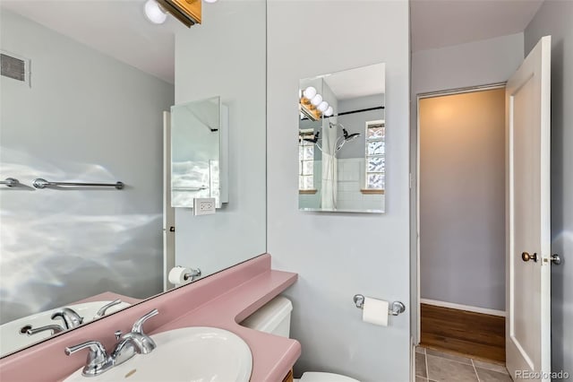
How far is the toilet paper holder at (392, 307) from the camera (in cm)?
133.1
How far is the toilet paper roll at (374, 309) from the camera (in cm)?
131.9
